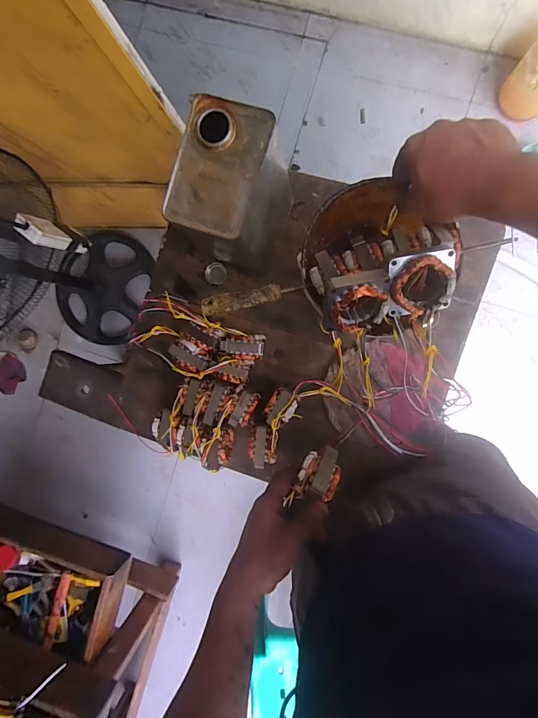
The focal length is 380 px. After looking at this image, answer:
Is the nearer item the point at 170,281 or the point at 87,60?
the point at 87,60

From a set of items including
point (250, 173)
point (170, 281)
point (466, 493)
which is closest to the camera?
point (250, 173)

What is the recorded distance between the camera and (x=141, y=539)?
1542 mm

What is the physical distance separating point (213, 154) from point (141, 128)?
0.351 m

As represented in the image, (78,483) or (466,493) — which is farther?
(78,483)

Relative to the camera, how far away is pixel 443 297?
1.474 feet

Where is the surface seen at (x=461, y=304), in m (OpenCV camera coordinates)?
(0.335, -0.095, 0.667)

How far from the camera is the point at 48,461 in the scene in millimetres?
1588

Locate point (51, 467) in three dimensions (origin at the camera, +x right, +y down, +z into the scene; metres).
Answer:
(-0.901, 0.450, 1.584)

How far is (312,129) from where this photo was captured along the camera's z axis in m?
1.374

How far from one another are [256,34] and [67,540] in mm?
1792

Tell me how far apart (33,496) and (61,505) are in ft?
0.532

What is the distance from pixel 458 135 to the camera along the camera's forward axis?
0.332 m

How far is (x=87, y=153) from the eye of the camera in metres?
0.848

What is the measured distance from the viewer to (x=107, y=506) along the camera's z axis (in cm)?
158.4

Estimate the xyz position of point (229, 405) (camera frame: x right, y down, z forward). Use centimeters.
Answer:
(-6.7, 8.0, 65.8)

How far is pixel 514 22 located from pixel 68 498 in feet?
7.524

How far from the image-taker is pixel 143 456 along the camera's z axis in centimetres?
147.9

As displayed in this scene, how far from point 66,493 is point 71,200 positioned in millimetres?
1155

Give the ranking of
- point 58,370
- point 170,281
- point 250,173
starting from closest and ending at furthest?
point 250,173, point 170,281, point 58,370

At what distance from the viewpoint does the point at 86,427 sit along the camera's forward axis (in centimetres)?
150.5

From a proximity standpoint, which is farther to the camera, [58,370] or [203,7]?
[203,7]

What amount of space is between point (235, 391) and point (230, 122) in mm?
398
